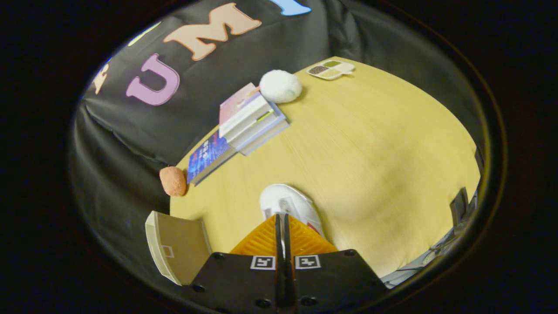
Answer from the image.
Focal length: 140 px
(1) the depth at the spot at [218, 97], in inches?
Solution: I'd say 22.7 in.
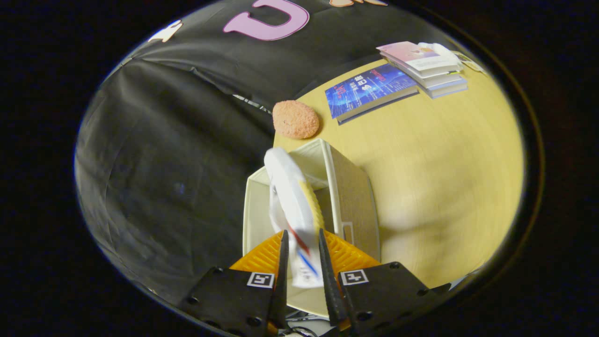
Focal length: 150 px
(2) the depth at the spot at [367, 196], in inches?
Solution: I'd say 10.0 in.
